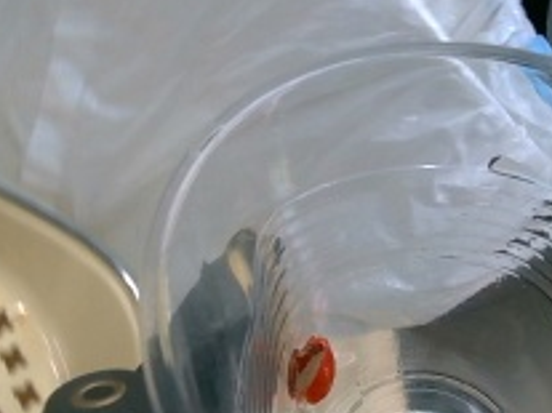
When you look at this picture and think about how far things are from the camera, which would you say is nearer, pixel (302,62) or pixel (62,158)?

Pixel (302,62).

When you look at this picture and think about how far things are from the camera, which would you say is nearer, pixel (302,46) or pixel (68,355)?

Pixel (302,46).

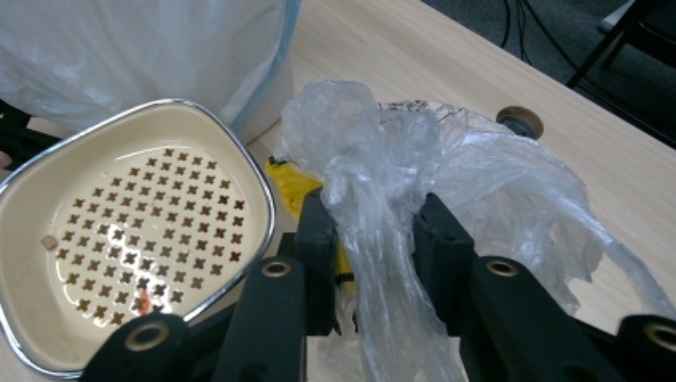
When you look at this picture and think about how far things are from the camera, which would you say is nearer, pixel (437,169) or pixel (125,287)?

Pixel (437,169).

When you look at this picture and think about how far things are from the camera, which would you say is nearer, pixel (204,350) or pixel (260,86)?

Pixel (204,350).

